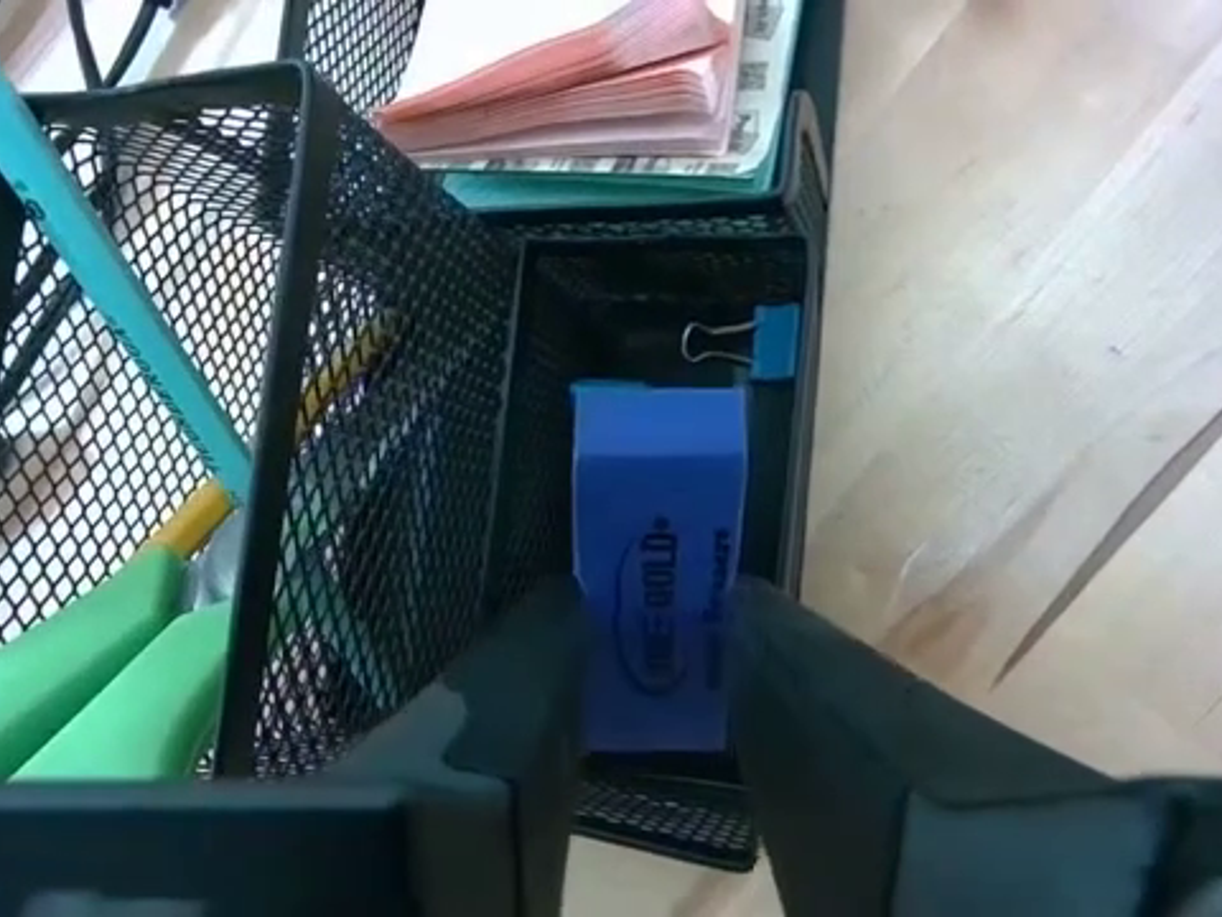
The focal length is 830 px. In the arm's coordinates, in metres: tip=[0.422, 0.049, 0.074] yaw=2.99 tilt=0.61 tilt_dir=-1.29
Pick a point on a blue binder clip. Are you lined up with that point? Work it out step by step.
Blue binder clip: at (772, 337)
Where the gripper would land if it went straight down: (653, 610)
Gap right in the picture ≈ 0.015 m
Gap up in the picture ≈ 0.055 m
Picture right, in the arm's axes = (cos(yaw), sin(yaw)) = (cos(2.99), sin(2.99)) = (-0.989, 0.151)
Picture up, in the arm's axes = (-sin(yaw), cos(yaw)) = (-0.151, -0.989)
Move = gap right * picture right + gap up * picture up = 0.015 * (-0.989, 0.151) + 0.055 * (-0.151, -0.989) = (-0.023, -0.052) m
Target = tip + move = (0.422, 0.049) + (-0.023, -0.052) = (0.399, -0.003) m
Distance to move = sqrt((-0.023)^2 + (-0.052)^2) = 0.057 m
Lined up (within 0.02 m)? 0.057 >= 0.02, so no
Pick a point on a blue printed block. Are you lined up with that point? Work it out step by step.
Blue printed block: at (660, 513)
Where the gripper would land if it went straight down: (653, 610)
Gap right in the picture ≈ 0.004 m
Gap up in the picture ≈ 0.011 m
Picture right, in the arm's axes = (cos(yaw), sin(yaw)) = (cos(2.99), sin(2.99)) = (-0.989, 0.151)
Picture up, in the arm's axes = (-sin(yaw), cos(yaw)) = (-0.151, -0.989)
Move = gap right * picture right + gap up * picture up = 0.004 * (-0.989, 0.151) + 0.011 * (-0.151, -0.989) = (-0.006, -0.010) m
Target = tip + move = (0.422, 0.049) + (-0.006, -0.010) = (0.416, 0.039) m
Distance to move = sqrt((-0.006)^2 + (-0.010)^2) = 0.012 m
Lined up (within 0.02 m)? 0.012 < 0.02, so yes
